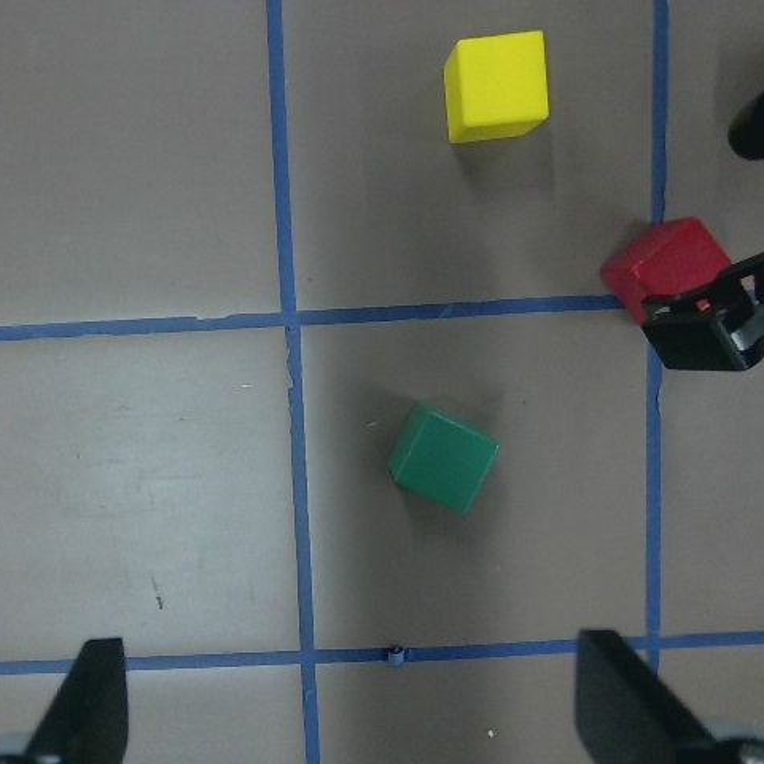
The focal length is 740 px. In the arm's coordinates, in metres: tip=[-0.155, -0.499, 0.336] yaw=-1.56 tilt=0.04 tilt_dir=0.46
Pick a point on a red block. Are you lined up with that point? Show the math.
Red block: at (677, 255)
Spot straight below the gripper: (319, 432)
Gap right in the picture ≈ 0.210 m
Gap up in the picture ≈ 0.109 m
Picture right, in the arm's axes = (cos(yaw), sin(yaw)) = (cos(-1.56), sin(-1.56)) = (0.011, -1.000)
Picture up, in the arm's axes = (-sin(yaw), cos(yaw)) = (1.000, 0.011)
Move = gap right × picture right + gap up × picture up = 0.210 × (0.011, -1.000) + 0.109 × (1.000, 0.011) = (0.111, -0.209) m
New position = tip + move = (-0.155, -0.499) + (0.111, -0.209) = (-0.044, -0.708) m
Length of the move = √(0.111² + (-0.209)²) = 0.237 m
Lined up (within 0.02 m)? 0.237 ≥ 0.02, so no
